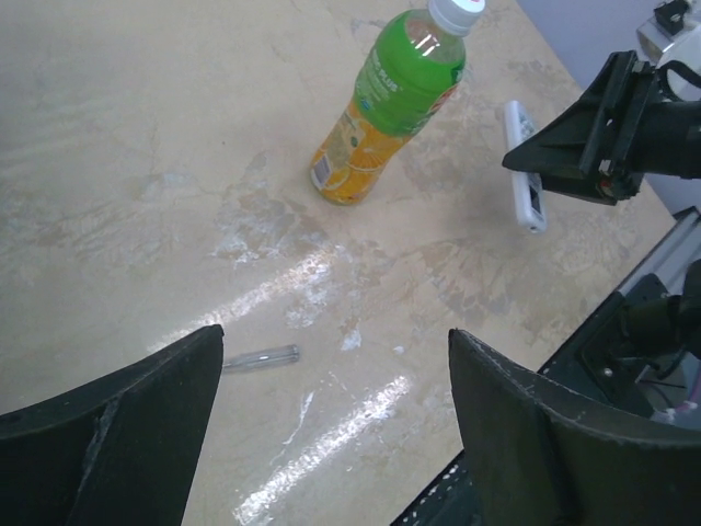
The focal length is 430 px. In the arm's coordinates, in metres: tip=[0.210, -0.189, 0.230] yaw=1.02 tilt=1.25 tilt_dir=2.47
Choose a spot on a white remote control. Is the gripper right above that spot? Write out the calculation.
White remote control: at (519, 126)
Spot straight below the gripper: (250, 395)
Error right in the picture ≈ 0.221 m
Error up in the picture ≈ 0.246 m
Picture right, in the arm's axes = (cos(yaw), sin(yaw)) = (cos(1.02), sin(1.02)) = (0.523, 0.852)
Picture up, in the arm's axes = (-sin(yaw), cos(yaw)) = (-0.852, 0.523)
Move = error right · picture right + error up · picture up = 0.221 · (0.523, 0.852) + 0.246 · (-0.852, 0.523) = (-0.094, 0.317) m
Goal = tip + move = (0.210, -0.189) + (-0.094, 0.317) = (0.116, 0.128) m
Distance to move = √((-0.094)² + 0.317²) = 0.331 m
Lined up (within 0.02 m)? 0.331 ≥ 0.02, so no
